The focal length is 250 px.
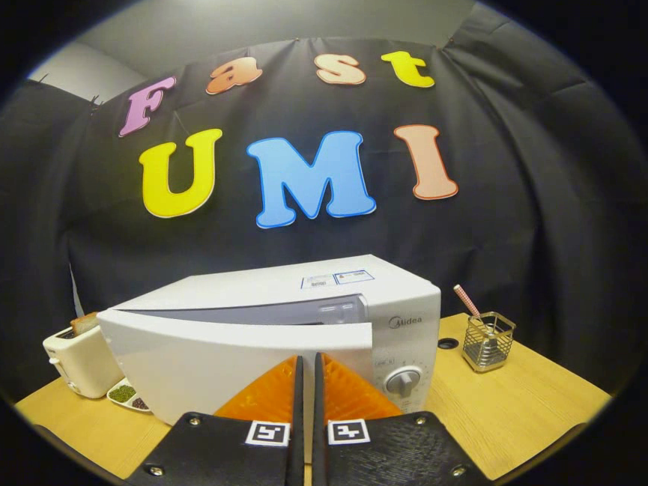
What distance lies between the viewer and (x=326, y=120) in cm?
67.2

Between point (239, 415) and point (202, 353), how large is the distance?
0.346ft

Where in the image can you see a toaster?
(82,359)

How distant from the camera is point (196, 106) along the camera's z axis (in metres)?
0.67

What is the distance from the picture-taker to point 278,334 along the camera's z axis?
160mm

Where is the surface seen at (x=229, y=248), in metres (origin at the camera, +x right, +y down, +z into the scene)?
(-0.267, 0.014, 0.660)

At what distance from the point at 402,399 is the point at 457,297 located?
53.9 cm

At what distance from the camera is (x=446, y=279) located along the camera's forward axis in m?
0.65

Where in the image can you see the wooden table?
[521, 415]

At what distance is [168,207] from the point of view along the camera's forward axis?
0.66m

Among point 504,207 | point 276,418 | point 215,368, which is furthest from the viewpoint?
point 504,207

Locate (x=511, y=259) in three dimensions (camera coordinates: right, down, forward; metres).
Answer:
(0.595, 0.045, 0.612)

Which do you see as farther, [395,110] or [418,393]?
[395,110]

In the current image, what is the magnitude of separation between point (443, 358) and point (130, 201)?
3.420 ft

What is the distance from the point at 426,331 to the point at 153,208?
0.82 m

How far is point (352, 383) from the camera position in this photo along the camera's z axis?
0.10m

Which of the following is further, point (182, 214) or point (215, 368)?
point (182, 214)

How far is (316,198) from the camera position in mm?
662

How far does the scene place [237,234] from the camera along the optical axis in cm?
66.2
